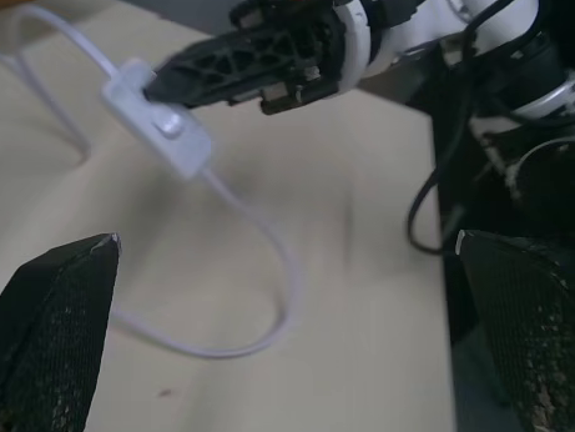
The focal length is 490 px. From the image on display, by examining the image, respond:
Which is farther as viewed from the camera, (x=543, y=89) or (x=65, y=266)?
(x=543, y=89)

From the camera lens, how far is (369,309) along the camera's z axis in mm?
347

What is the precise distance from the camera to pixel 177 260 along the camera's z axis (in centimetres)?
32.4

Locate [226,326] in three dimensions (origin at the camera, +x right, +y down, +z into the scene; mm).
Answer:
(-37, 67, 297)

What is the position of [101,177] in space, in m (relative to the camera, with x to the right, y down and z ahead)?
(-0.139, -0.028, 0.358)

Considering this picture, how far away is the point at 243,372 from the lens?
278mm

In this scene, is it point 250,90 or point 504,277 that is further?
point 250,90

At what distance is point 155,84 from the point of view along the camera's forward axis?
0.223 m

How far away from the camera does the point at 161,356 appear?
268 millimetres

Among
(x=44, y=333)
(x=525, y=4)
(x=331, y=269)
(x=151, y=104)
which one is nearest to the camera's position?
(x=44, y=333)

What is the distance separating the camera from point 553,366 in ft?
0.249

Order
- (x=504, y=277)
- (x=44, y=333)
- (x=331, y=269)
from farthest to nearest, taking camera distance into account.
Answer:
(x=331, y=269) > (x=504, y=277) > (x=44, y=333)

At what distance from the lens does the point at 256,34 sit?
0.240 m

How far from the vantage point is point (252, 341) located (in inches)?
11.64

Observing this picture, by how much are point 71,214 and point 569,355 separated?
314 mm

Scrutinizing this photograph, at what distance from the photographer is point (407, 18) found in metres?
0.271

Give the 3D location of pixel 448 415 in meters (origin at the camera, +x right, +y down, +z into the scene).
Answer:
(0.096, 0.119, 0.303)

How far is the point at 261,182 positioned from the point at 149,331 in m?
0.179

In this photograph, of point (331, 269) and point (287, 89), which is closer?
point (287, 89)

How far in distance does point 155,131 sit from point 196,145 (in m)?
0.022

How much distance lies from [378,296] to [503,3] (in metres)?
0.202

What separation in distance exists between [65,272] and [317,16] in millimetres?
205

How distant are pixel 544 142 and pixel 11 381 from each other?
33.9 centimetres
